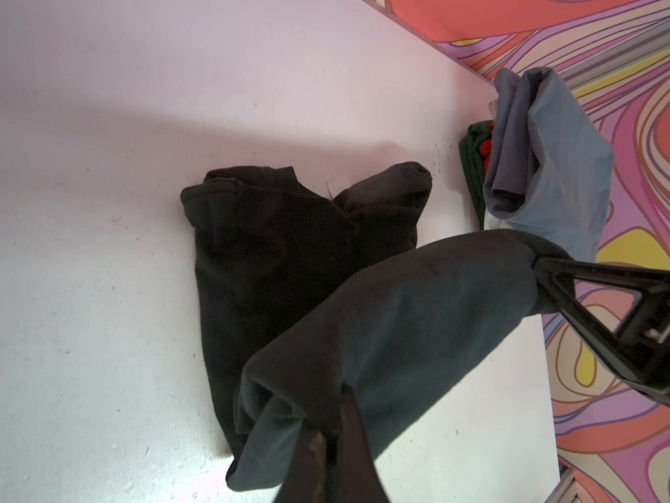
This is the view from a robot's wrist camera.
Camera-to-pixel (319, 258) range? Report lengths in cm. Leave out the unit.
24.5
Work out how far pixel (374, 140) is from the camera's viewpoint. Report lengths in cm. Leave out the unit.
33.6
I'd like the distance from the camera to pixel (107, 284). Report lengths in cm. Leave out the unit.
17.4
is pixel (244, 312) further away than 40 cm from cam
no
